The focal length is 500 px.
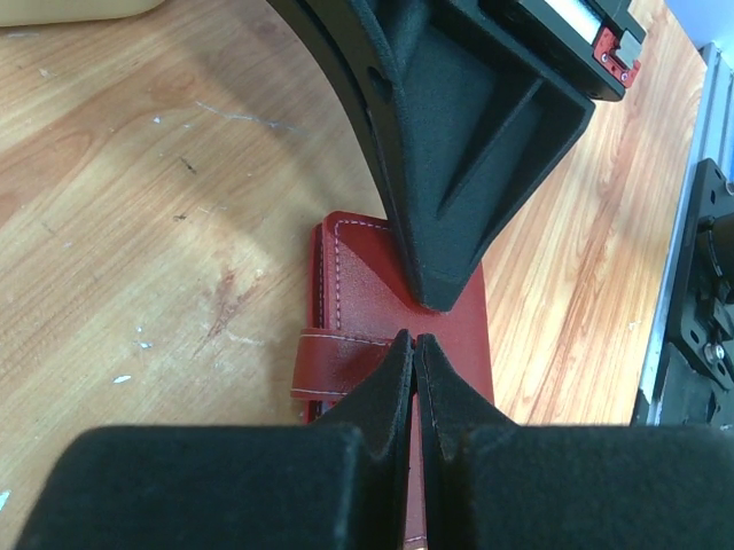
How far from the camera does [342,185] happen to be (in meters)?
0.20

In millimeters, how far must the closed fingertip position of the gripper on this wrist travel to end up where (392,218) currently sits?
39

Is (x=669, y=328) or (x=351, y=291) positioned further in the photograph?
(x=669, y=328)

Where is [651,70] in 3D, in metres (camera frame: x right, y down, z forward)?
(0.242, -0.174, 0.396)

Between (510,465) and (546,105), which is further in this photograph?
(546,105)

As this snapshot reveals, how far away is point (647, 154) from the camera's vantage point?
0.35 metres

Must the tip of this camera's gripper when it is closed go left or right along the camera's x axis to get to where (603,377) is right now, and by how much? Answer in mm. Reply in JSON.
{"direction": "right", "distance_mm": 111}

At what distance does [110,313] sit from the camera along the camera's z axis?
14.7cm

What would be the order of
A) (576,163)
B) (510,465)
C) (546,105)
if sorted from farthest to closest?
(576,163)
(546,105)
(510,465)

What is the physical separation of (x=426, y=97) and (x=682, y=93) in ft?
1.36

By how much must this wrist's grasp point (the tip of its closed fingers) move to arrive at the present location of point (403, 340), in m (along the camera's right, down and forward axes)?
(-0.006, -0.002, -0.011)

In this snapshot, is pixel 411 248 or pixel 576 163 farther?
pixel 576 163

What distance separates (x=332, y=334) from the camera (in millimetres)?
150

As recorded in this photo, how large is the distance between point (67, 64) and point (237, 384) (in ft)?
0.36

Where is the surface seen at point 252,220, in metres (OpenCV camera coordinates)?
(-0.039, -0.019, 0.176)

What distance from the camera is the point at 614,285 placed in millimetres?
280

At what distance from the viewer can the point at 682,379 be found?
0.30 m

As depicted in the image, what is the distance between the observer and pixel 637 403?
264 millimetres

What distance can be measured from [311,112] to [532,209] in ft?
0.42

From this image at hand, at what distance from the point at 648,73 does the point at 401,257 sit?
1.180 ft

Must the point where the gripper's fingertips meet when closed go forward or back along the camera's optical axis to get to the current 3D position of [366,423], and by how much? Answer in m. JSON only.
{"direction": "back", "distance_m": 0.067}

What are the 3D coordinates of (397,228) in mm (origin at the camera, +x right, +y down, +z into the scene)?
(10, -14, 154)

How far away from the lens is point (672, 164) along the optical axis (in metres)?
0.37

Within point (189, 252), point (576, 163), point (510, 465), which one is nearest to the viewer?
point (510, 465)

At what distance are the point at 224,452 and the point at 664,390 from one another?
1.040ft

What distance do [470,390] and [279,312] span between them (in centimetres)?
9.0

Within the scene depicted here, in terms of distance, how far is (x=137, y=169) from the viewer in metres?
0.16
